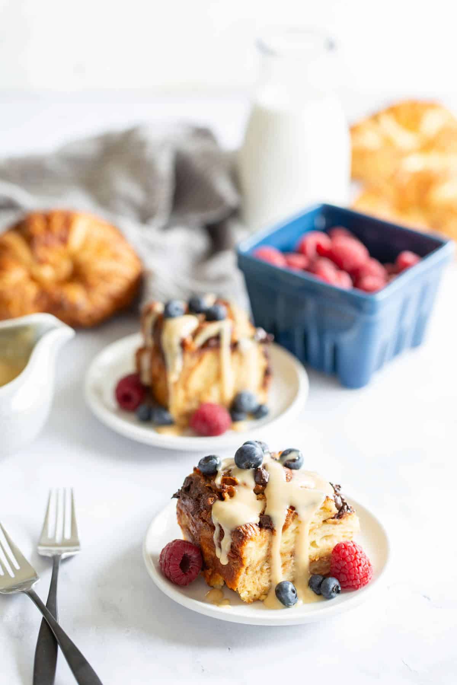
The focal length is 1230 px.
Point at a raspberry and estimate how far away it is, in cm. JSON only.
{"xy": [351, 566], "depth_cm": 68.8}
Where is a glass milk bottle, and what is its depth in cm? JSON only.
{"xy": [294, 131], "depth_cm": 108.8}
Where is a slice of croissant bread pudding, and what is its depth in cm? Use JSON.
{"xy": [264, 523], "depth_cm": 68.6}
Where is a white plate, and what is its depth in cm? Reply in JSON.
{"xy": [258, 610], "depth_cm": 68.4}
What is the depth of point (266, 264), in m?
0.943
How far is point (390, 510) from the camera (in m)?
0.797
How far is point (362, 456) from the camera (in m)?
0.853
